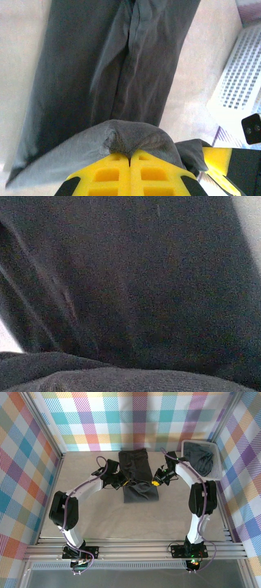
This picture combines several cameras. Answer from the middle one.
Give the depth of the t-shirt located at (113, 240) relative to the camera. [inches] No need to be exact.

7 inches

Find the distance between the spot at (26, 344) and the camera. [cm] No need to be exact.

26 centimetres

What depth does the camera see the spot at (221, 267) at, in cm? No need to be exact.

16 centimetres

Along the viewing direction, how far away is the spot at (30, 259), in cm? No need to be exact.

21 centimetres

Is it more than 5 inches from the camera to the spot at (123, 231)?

yes

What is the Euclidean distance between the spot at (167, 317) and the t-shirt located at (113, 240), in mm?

58 millimetres

